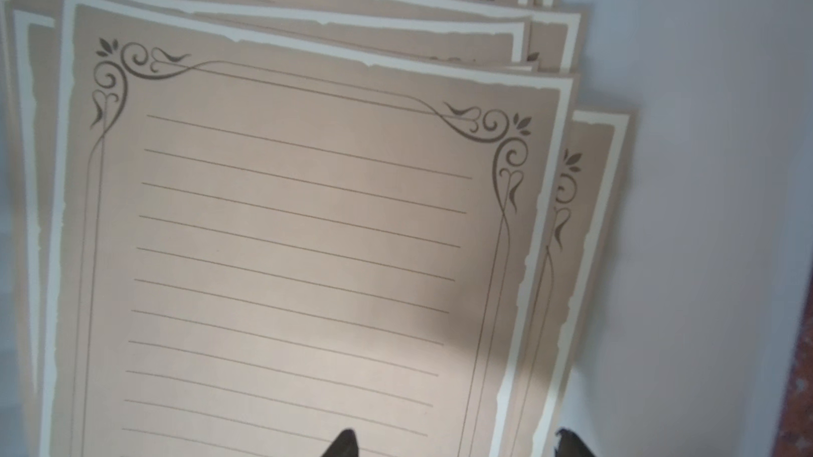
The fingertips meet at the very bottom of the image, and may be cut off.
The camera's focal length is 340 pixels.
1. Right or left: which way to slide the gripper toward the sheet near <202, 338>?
For the sheet near <202, 338>, it's left.
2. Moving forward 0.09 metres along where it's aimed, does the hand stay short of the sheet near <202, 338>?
No.
